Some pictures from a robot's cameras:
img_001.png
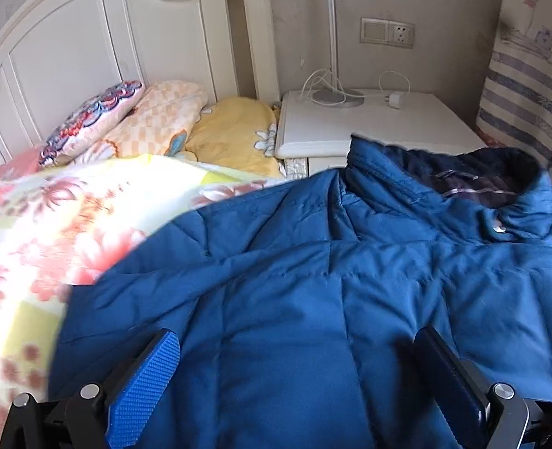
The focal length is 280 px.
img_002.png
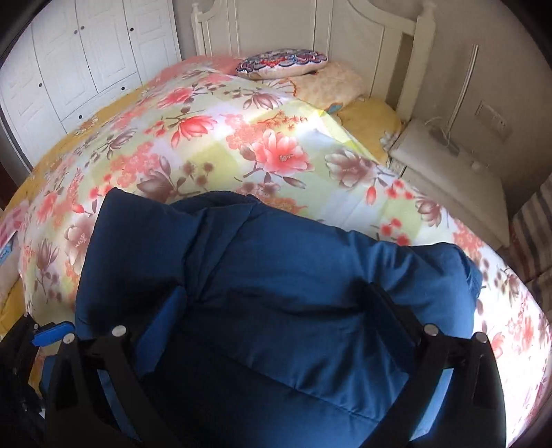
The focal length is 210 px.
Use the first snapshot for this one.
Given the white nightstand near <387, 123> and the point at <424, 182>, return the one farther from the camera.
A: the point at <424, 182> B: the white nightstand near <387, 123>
B
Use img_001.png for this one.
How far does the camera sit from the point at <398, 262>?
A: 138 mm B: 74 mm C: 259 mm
A
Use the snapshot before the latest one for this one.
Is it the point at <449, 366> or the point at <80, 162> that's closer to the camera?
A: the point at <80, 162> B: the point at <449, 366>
B
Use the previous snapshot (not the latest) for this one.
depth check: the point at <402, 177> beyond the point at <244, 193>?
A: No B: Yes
A
